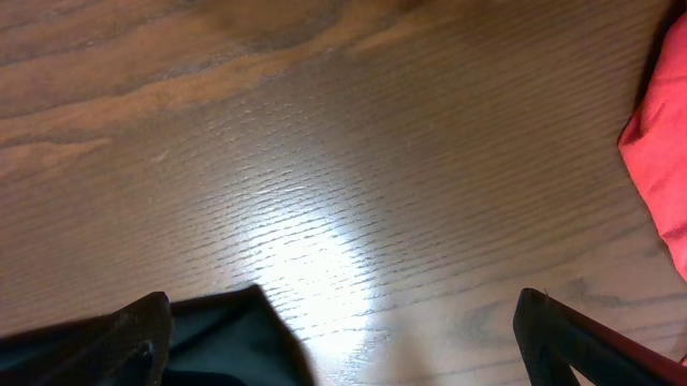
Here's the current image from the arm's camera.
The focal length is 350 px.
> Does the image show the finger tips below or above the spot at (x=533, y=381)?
Above.
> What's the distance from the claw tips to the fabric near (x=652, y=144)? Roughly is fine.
21 cm.
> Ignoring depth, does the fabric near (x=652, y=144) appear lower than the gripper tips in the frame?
No.
